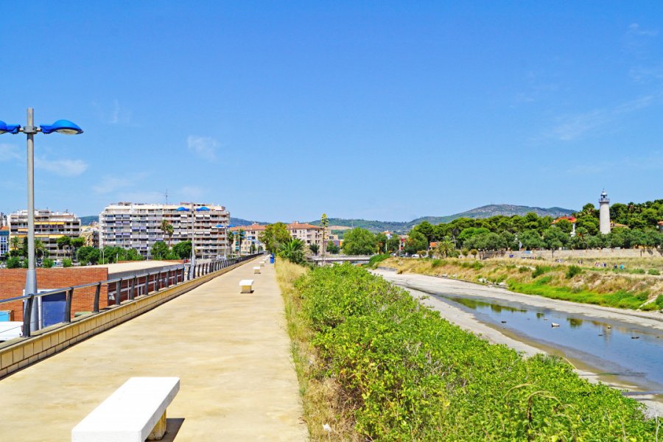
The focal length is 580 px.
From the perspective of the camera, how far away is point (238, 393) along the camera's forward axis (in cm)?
800

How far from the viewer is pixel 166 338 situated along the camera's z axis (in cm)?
1269

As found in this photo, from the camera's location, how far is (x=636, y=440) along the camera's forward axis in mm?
3521

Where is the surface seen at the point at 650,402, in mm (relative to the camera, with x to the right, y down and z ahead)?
(7982, 4549, 14586)

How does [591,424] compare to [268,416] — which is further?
[268,416]

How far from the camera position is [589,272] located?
5234 centimetres

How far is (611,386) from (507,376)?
13041 mm

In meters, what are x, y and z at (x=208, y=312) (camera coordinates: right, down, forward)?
(-3.81, 2.85, 18.06)

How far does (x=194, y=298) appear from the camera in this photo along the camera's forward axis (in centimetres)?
2331

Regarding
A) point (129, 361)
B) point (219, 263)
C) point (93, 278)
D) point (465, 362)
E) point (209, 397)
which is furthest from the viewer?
point (219, 263)

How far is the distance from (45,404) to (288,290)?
55.4ft

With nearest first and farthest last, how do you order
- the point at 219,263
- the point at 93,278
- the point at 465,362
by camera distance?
the point at 465,362
the point at 93,278
the point at 219,263

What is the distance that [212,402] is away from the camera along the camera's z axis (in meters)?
7.48

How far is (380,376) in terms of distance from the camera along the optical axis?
6.13 meters

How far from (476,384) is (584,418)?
3.07ft

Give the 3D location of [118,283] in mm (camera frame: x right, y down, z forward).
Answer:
(-5809, 1722, 15914)

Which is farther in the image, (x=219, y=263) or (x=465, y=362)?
(x=219, y=263)

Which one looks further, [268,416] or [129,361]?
[129,361]

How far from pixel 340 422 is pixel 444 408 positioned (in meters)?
2.06

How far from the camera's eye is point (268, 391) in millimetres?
8117

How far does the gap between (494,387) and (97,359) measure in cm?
768

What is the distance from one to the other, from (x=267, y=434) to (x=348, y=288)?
6.85m

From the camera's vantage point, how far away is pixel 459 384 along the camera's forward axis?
18.8ft
